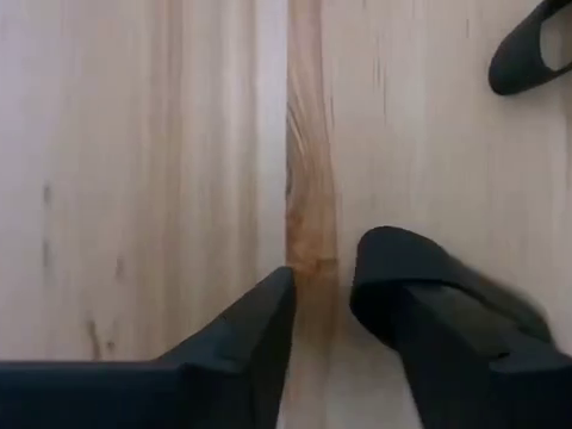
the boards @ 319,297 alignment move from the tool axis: Left 7 mm, then down 4 mm
